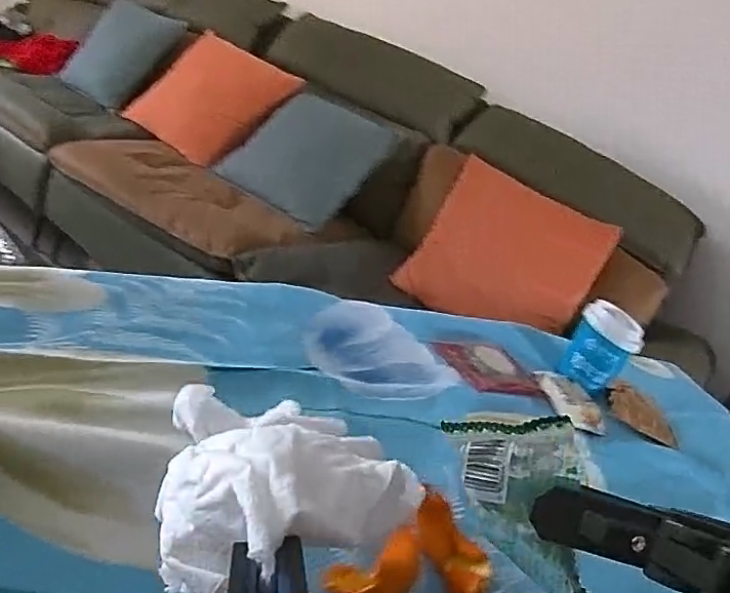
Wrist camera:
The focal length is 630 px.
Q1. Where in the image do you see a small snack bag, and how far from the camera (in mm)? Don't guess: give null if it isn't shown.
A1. x=577, y=399, 493 mm

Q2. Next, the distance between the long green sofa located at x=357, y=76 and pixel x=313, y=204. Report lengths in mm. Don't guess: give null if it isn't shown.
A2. 526

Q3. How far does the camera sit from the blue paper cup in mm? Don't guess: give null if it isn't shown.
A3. 529

